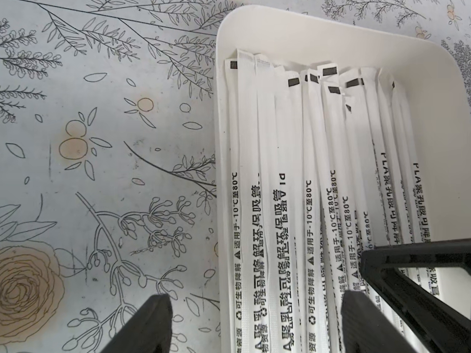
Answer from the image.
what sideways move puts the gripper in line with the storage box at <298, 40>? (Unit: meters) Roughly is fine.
Right: 0.03 m.
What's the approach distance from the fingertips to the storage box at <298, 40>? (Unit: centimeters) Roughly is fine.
12 cm.
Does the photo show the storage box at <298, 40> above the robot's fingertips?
Yes.
